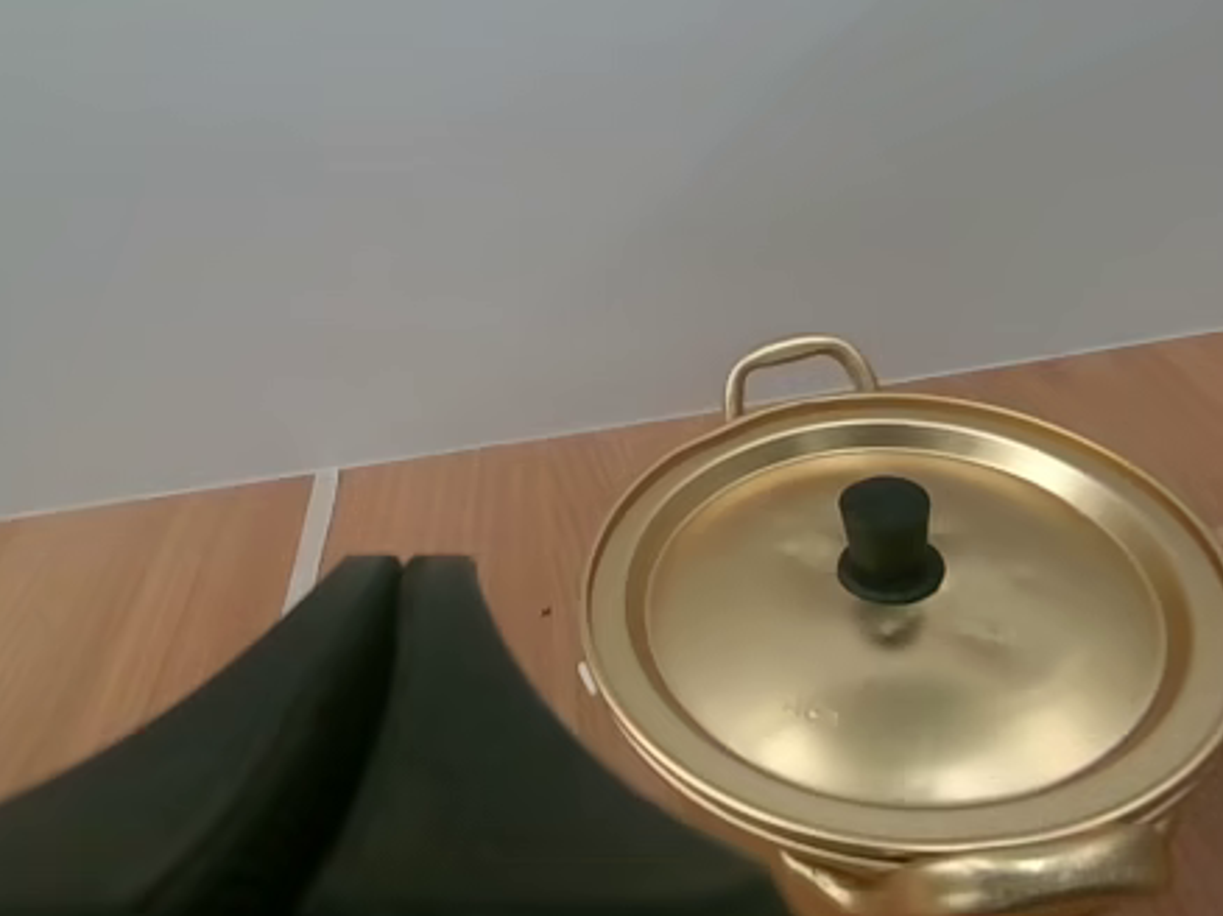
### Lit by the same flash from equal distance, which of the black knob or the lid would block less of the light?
the black knob

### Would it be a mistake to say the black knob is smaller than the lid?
no

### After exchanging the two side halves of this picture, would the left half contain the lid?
yes

